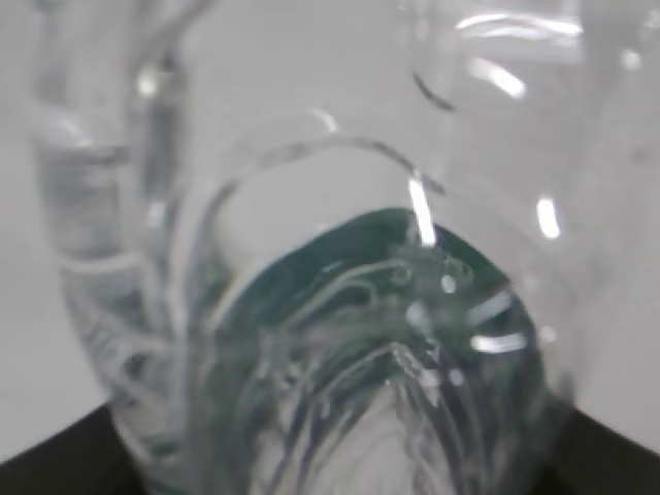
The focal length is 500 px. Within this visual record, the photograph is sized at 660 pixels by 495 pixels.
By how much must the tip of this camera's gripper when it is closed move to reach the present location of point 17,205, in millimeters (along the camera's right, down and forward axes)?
(-184, -39, 179)

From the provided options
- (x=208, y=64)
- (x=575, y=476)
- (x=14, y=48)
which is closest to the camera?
(x=575, y=476)

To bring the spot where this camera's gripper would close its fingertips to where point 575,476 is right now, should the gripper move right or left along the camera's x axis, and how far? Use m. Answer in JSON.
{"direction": "right", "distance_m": 0.029}

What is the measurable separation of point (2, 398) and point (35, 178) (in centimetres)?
13.7

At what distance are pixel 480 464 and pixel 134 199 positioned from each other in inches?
10.87

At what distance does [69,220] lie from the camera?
31.4 cm

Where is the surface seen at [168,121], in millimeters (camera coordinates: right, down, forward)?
(-105, -69, 325)

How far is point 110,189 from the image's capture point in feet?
1.04

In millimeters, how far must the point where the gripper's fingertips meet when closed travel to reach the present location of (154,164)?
235

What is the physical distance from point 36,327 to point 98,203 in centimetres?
9.2

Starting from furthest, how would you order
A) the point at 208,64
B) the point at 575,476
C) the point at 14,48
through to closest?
the point at 208,64 > the point at 14,48 > the point at 575,476

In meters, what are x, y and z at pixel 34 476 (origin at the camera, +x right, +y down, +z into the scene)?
(-0.036, 0.030, 0.061)

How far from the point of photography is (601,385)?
1.046 feet

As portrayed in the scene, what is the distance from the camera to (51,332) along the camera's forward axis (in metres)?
0.34

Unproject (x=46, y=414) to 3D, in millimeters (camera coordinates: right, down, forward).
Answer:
(-193, 125, 345)

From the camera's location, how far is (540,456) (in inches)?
2.61

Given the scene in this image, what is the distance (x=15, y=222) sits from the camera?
30.2 cm

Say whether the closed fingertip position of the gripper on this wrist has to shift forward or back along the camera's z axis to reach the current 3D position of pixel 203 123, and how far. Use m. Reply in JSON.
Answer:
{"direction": "forward", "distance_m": 0.204}

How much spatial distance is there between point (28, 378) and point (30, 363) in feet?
0.03

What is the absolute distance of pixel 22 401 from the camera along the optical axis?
32.6 cm

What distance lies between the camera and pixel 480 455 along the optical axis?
86 millimetres

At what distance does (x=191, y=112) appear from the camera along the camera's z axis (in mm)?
327

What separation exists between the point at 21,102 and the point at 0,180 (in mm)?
46

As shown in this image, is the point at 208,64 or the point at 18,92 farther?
the point at 208,64

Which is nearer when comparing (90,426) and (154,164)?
(90,426)

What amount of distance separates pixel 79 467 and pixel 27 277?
296 millimetres

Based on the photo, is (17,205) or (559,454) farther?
(17,205)
